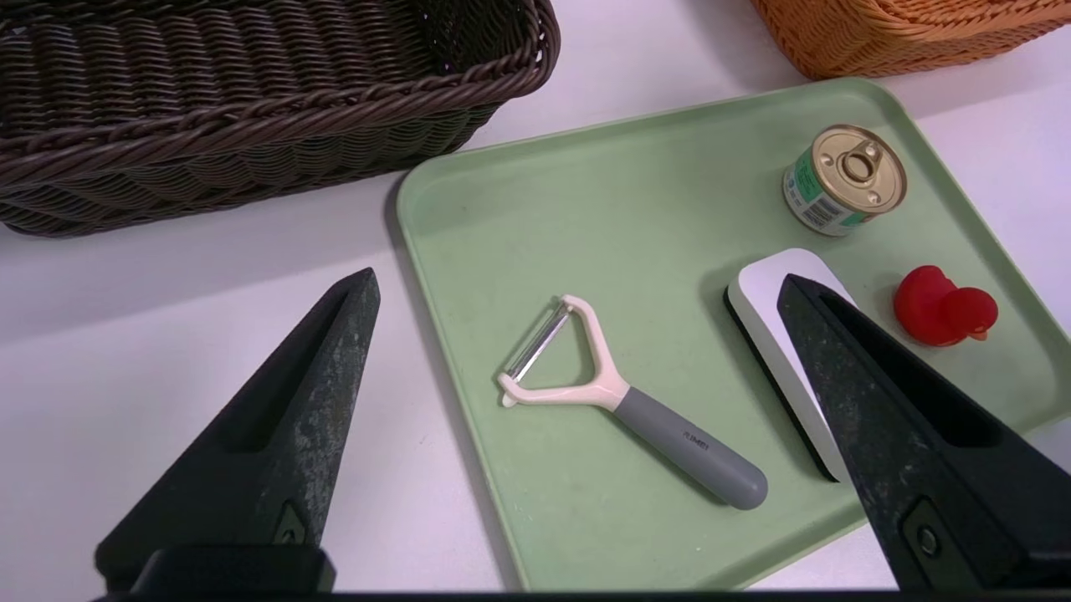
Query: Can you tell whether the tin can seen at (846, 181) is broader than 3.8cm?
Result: yes
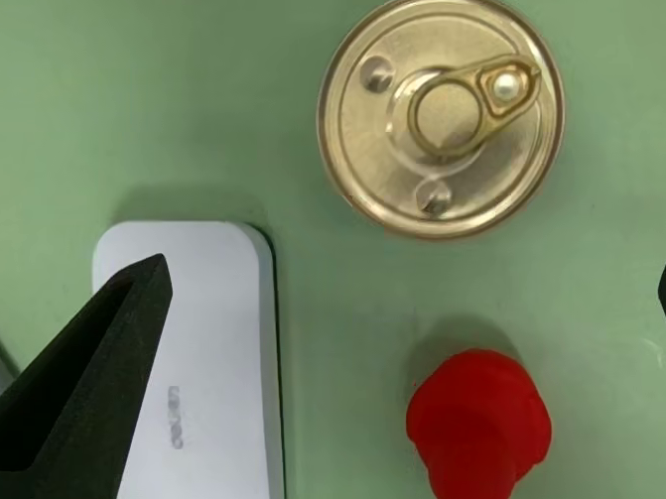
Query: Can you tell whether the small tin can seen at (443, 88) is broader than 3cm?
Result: yes
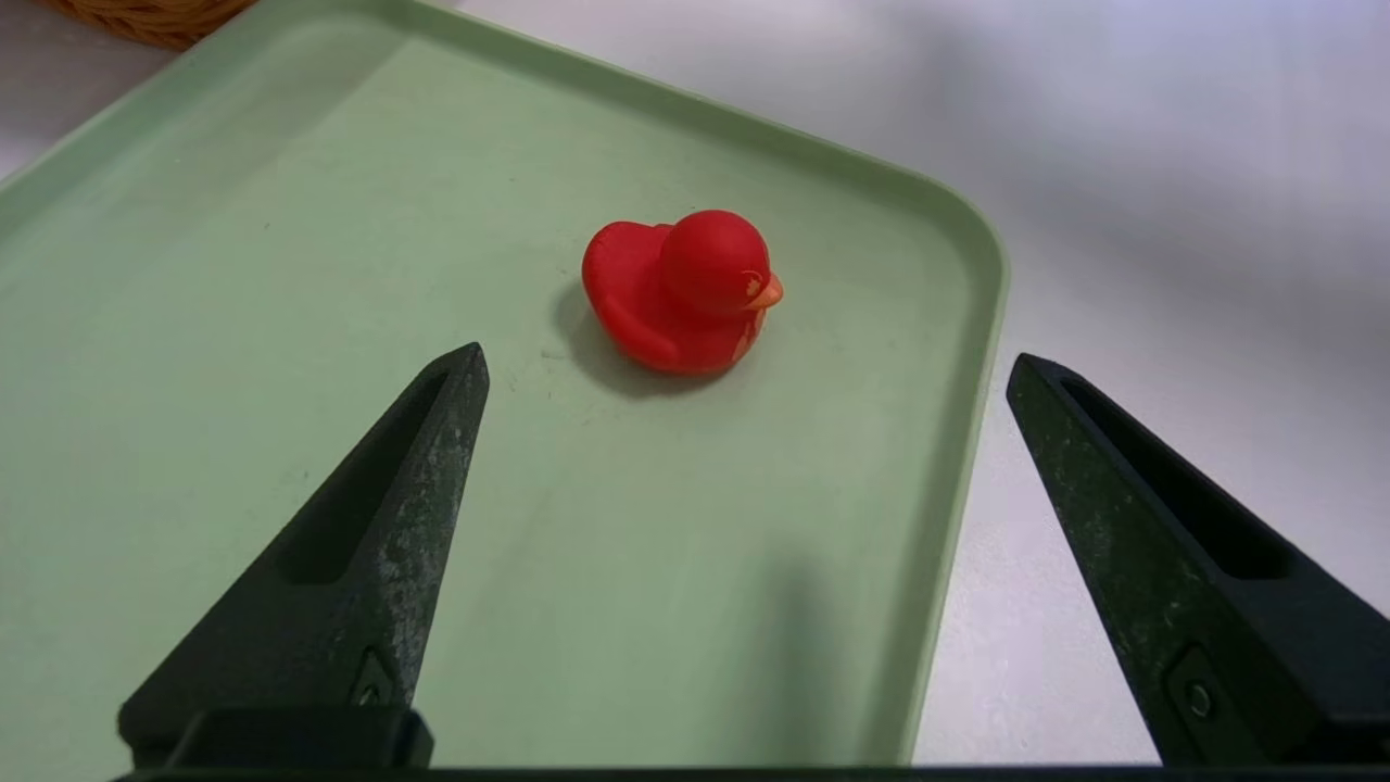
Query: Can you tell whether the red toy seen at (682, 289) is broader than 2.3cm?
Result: yes
